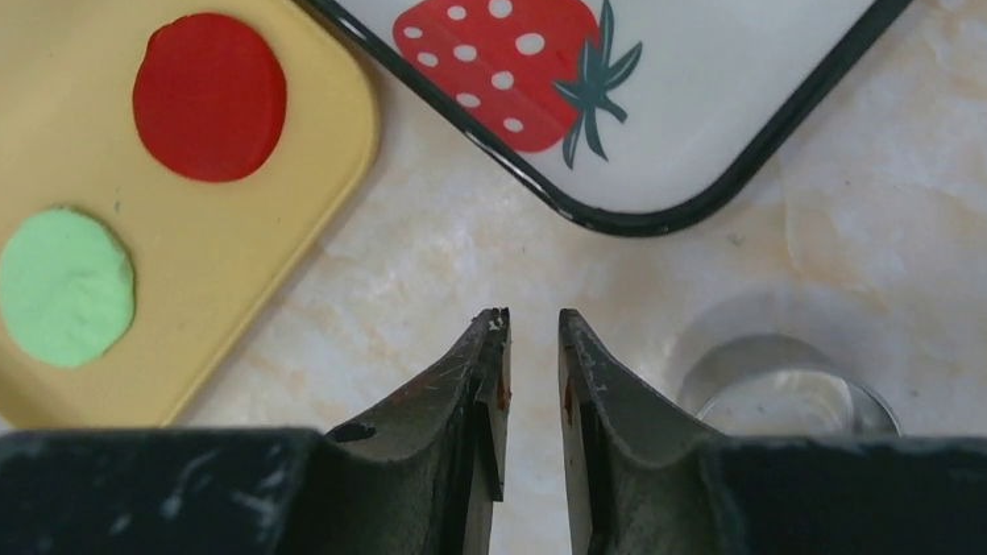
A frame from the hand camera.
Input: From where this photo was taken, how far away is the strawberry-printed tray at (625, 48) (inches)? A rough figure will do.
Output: 8 inches
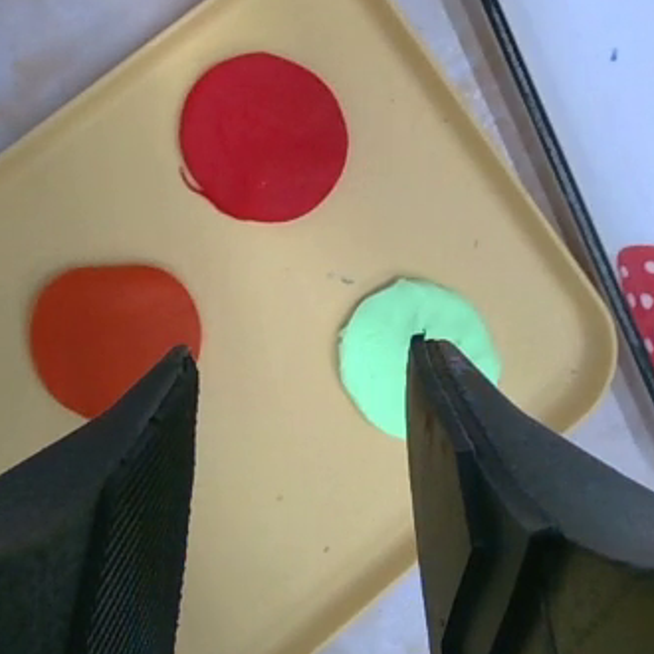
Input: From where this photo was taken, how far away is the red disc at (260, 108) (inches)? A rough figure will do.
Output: 12 inches
